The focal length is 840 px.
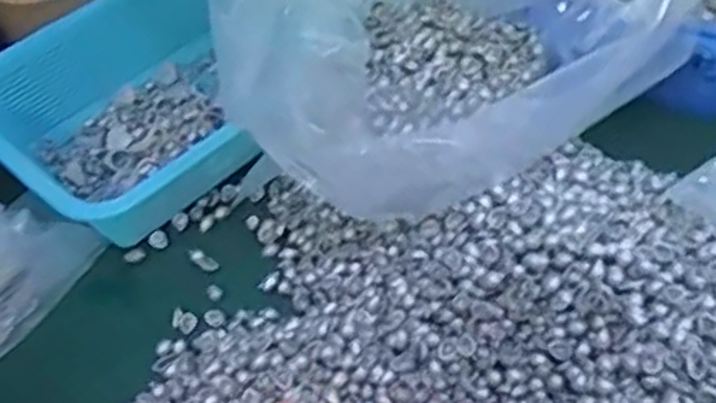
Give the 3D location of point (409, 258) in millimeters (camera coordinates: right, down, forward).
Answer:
(31, 35, 514)

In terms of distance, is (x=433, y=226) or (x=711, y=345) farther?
(x=433, y=226)

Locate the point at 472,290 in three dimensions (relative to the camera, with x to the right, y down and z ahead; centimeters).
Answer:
(6.6, 5.1, 48.8)

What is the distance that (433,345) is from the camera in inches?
19.21

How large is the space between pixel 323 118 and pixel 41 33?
0.909ft

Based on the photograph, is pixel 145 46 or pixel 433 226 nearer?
pixel 433 226

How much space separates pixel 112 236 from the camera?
1.952 ft

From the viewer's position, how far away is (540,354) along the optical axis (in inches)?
18.64

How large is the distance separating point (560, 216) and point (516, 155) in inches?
2.02

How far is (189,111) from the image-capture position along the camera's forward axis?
0.67m

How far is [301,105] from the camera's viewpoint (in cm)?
50.1

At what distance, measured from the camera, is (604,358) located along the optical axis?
0.46 m

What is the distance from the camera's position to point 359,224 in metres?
0.54

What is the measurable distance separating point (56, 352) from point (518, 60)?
1.207 ft

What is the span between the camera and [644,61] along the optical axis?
0.53 metres

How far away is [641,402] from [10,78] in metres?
0.50

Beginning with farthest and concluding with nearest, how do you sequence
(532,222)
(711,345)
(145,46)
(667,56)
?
(145,46)
(667,56)
(532,222)
(711,345)

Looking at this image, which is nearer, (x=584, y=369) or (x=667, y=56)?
(x=584, y=369)

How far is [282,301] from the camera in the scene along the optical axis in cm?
54.8

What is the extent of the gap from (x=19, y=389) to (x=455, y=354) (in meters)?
0.28

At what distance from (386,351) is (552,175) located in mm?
149

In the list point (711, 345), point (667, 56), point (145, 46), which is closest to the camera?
point (711, 345)

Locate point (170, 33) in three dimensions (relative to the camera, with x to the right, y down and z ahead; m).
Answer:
(-0.159, -0.143, 0.708)
